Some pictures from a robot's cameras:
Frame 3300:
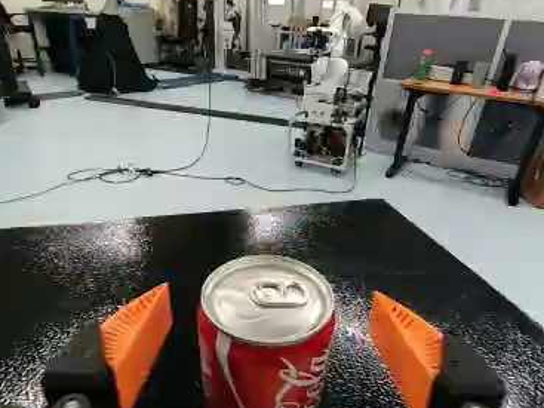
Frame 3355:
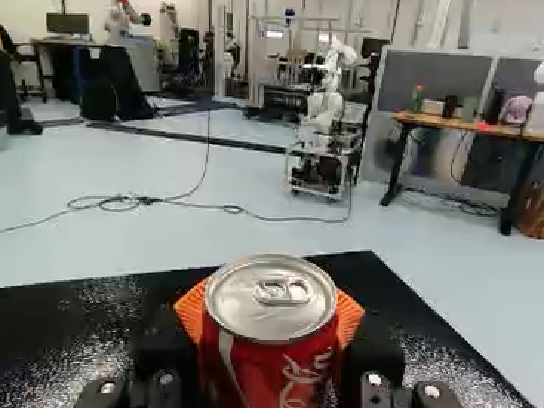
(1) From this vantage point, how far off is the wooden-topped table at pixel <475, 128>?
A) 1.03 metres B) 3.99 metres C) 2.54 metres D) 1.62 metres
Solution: C
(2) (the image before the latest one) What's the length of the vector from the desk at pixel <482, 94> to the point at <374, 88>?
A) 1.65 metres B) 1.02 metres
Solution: B
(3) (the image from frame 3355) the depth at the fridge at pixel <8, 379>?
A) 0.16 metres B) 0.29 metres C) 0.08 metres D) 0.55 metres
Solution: B
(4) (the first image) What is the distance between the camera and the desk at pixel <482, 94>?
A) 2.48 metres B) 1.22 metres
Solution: A
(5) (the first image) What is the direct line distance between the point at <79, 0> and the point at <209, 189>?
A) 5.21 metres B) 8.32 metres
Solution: A
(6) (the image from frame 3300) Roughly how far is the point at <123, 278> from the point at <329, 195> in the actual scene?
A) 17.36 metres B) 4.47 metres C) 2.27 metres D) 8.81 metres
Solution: C
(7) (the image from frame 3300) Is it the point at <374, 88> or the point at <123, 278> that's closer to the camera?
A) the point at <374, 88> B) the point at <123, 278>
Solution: B
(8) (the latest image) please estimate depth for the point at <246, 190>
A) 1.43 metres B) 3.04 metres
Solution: B
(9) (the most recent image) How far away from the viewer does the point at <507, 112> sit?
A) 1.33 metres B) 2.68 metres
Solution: B
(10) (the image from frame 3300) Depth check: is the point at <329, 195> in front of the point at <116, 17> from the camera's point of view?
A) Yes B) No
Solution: A
